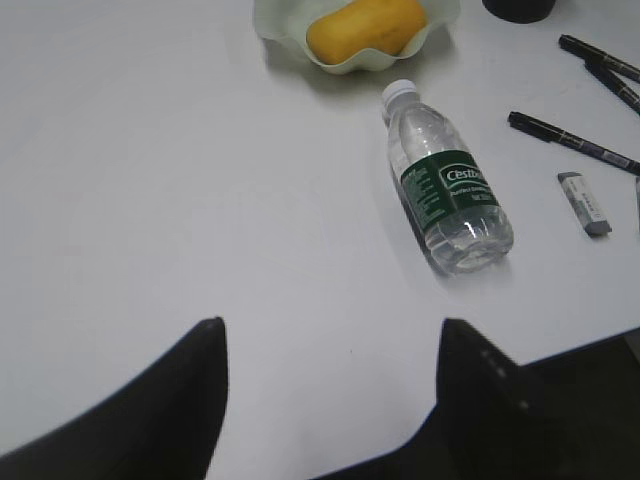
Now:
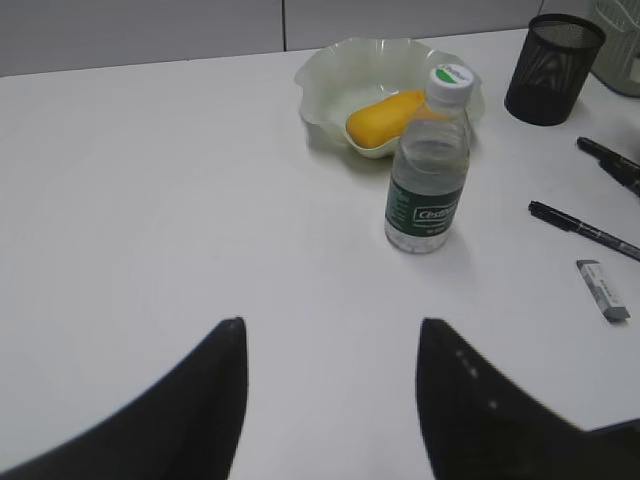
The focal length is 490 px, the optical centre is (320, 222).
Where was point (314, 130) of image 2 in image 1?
[271, 45]
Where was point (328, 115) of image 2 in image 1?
[286, 26]
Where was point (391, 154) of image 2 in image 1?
[360, 68]
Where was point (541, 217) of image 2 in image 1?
[521, 129]
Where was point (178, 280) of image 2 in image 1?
[135, 228]
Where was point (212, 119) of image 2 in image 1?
[156, 39]
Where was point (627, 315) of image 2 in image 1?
[609, 229]
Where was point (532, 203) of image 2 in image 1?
[512, 114]
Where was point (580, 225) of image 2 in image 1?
[562, 135]
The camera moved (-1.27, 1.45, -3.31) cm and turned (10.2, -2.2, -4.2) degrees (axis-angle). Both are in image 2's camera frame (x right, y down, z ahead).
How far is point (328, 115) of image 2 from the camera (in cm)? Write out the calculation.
Match in image 1: (286, 26)
Lens distortion: small
With the camera's turn undone = (286, 26) rotated by (-10.2, 2.2, 4.2) degrees = (317, 120)
Disparity in x = 317 - 328 = -11 px
Pixels from centre = 317 - 320 = -3 px
Depth = (focal length × move right - pixels from centre × move ahead) / disparity = (490 × (-1.27) - (-3) × (-3.31)) / (-11) = (-622.3 - 9.93) / (-11) = -632.23 / (-11) = 57.5 cm
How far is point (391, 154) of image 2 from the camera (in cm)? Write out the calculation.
Match in image 1: (360, 68)
Lens distortion: small
With the camera's turn undone = (360, 68) rotated by (-10.2, 2.2, 4.2) degrees = (385, 163)
Disparity in y = 163 - 154 = 9 px, too small to triangulate
Depth ≈ 53.3 cm
